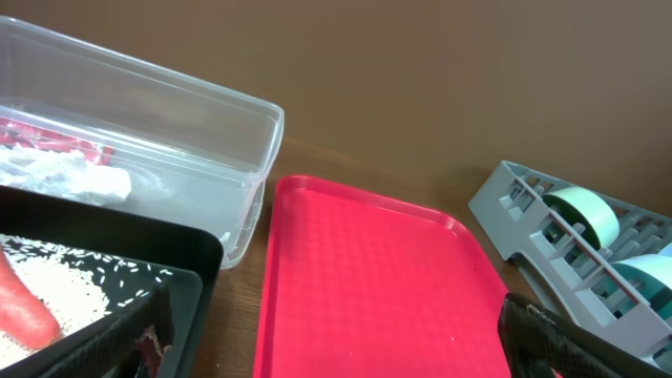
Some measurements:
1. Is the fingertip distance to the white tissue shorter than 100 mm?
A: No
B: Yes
A
